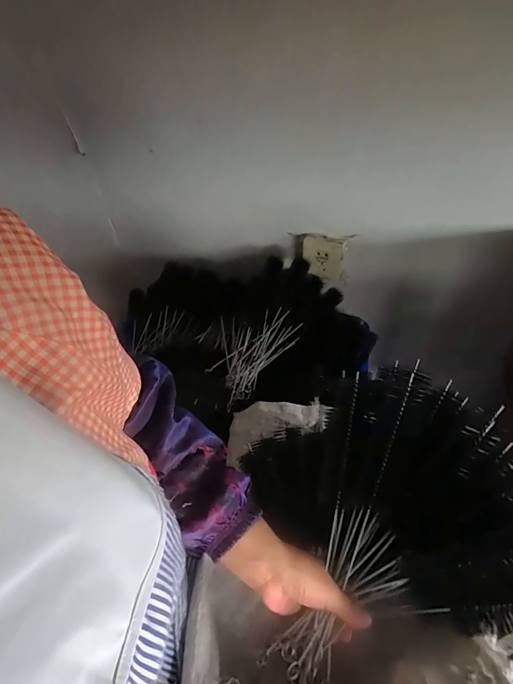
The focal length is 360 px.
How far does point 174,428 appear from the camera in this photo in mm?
356

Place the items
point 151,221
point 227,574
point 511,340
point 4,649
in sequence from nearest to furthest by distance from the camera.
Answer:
point 4,649 → point 227,574 → point 511,340 → point 151,221

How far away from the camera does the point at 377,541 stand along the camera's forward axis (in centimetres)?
34.9

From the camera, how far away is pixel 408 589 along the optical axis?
33.5cm

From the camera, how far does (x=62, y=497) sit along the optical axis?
15.4 centimetres

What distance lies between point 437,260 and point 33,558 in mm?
777

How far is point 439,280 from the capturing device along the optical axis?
29.79 inches

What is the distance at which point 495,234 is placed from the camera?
630 mm

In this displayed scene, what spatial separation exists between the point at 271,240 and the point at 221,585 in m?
0.686

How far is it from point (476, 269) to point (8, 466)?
79.3cm

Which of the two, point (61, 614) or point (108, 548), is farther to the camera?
point (108, 548)

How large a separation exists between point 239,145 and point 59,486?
2.140 ft

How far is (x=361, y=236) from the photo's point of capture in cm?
73.8

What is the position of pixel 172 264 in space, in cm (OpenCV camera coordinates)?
(-22.2, -20.6, 94.6)

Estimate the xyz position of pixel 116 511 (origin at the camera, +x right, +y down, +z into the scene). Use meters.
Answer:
(-0.068, 0.083, 0.175)

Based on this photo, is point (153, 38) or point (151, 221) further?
point (151, 221)

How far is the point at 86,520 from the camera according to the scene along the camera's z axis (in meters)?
0.163

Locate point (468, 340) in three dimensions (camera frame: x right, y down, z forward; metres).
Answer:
(0.474, -0.003, 0.801)

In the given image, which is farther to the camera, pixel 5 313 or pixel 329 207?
pixel 329 207

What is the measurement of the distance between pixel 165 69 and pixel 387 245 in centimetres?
52.4

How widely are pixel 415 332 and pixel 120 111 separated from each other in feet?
2.691

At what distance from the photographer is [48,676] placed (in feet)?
0.465

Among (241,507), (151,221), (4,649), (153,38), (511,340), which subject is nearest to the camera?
(4,649)
